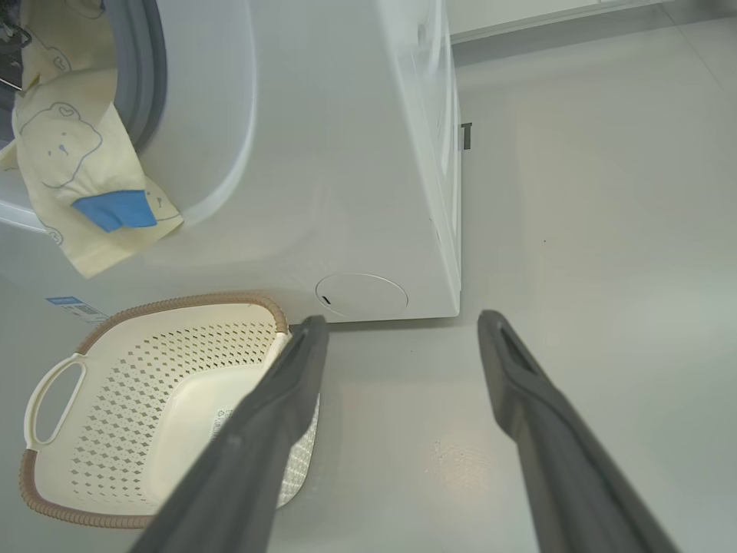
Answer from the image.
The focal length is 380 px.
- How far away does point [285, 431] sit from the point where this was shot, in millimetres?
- I'd say 78 millimetres.
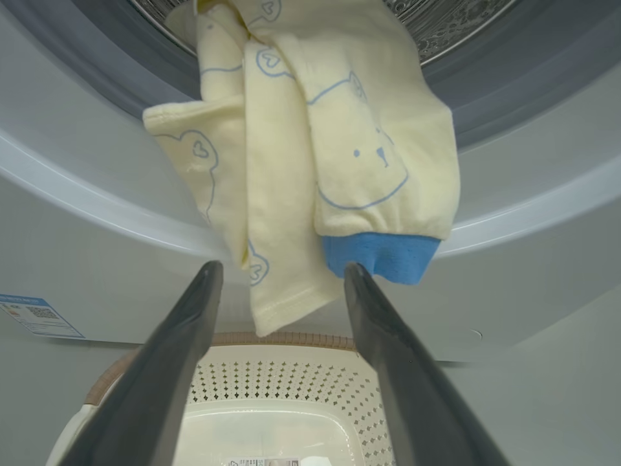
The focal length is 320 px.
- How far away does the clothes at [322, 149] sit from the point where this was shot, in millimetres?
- I'd say 143 millimetres.
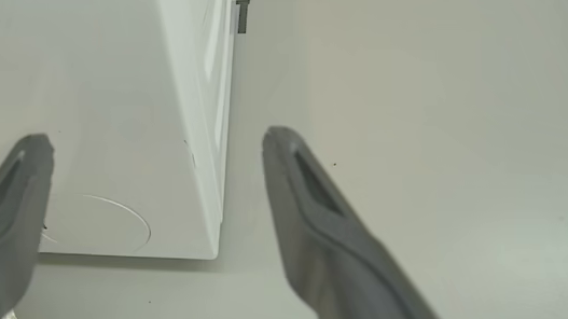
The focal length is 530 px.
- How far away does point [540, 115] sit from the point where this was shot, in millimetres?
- I'd say 647 millimetres.
